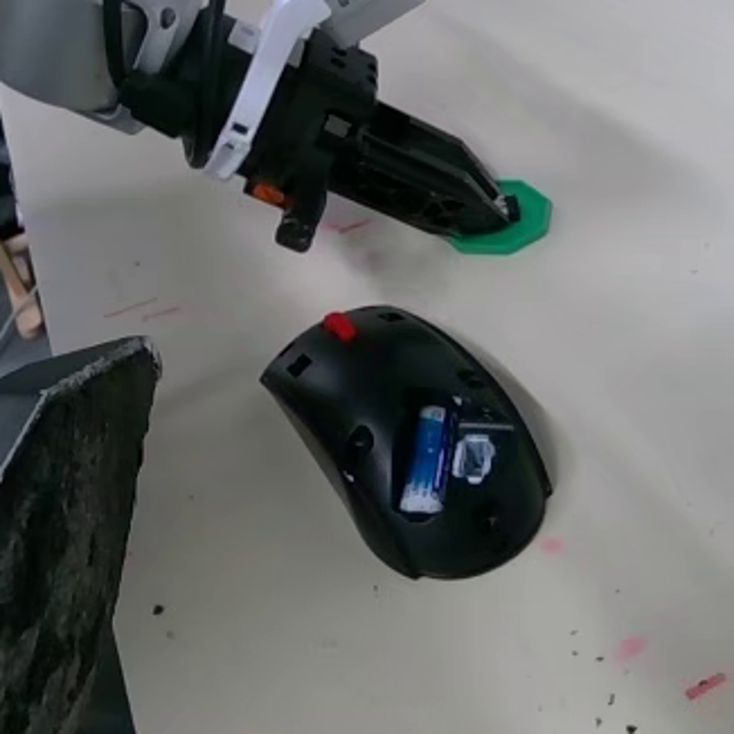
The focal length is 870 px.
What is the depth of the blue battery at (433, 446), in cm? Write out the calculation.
Actual size ~ 3.3 cm
Opposite edges: (419, 513), (442, 408)
Size in pixels = sqrt((442 - 419)**2 + (513 - 408)**2) = 107 px
Depth = focal length * actual size / size in pixels = 870 * 3.3 / 107 = 26.8 cm
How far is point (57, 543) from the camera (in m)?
0.073
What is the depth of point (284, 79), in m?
0.301
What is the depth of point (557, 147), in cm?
39.5
